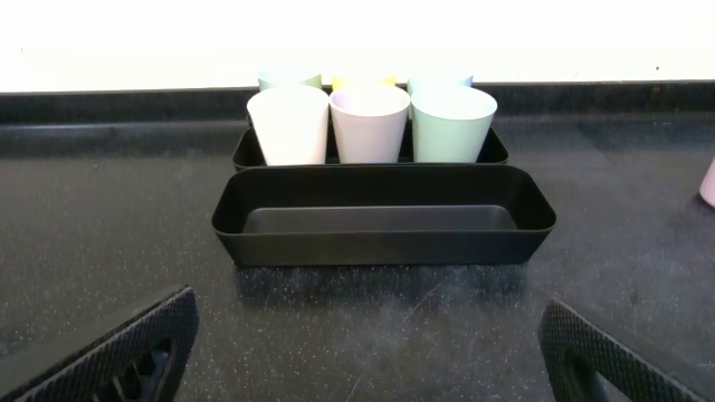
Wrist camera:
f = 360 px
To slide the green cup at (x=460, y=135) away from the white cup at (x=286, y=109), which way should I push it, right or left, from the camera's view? right
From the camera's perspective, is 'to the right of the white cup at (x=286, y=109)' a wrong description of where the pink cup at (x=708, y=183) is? no
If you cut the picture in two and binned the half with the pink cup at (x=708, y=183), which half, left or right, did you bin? right
